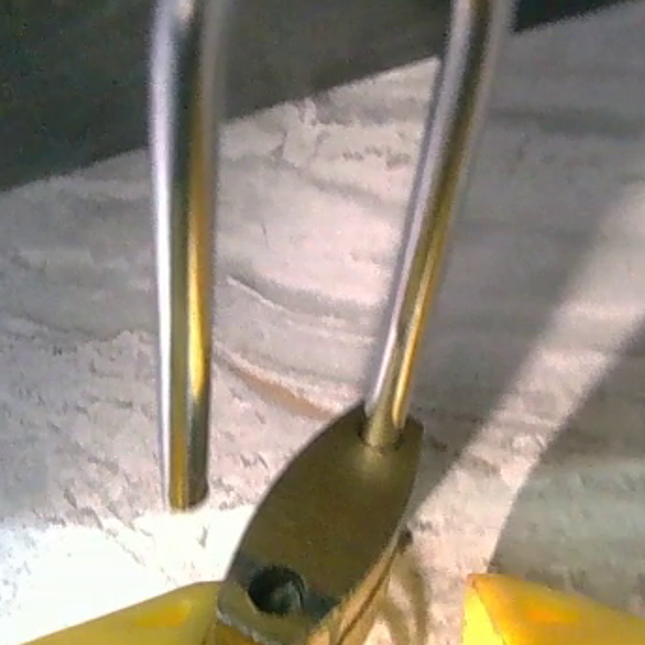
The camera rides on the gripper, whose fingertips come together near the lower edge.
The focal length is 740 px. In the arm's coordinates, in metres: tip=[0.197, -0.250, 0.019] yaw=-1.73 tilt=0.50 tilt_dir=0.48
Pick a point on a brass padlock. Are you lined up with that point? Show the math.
Brass padlock: at (327, 520)
Going straight down, the gripper lands at: (349, 619)
Gap right in the picture ≈ 0.002 m
Gap up in the picture ≈ 0.018 m
Picture right, in the arm's axes = (cos(yaw), sin(yaw)) = (cos(-1.73), sin(-1.73)) = (-0.159, -0.987)
Picture up, in the arm's axes = (-sin(yaw), cos(yaw)) = (0.987, -0.159)
Move = gap right * picture right + gap up * picture up = 0.002 * (-0.159, -0.987) + 0.018 * (0.987, -0.159) = (0.017, -0.005) m
Target = tip + move = (0.197, -0.250) + (0.017, -0.005) = (0.214, -0.255) m
Length of the move = sqrt(0.017^2 + (-0.005)^2) = 0.018 m
Lined up (within 0.02 m)? 0.018 < 0.02, so yes
